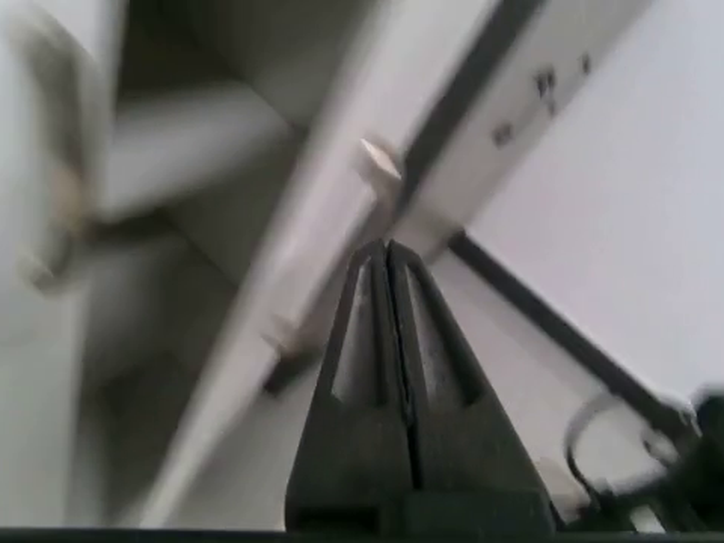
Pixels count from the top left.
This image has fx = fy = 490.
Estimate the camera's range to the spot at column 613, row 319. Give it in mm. 998
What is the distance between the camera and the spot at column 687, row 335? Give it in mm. 948
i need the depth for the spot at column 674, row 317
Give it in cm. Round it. 95
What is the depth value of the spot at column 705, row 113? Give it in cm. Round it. 85
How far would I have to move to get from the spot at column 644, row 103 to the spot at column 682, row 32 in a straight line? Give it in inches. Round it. 5
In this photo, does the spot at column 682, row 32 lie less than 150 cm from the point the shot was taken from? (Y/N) Y
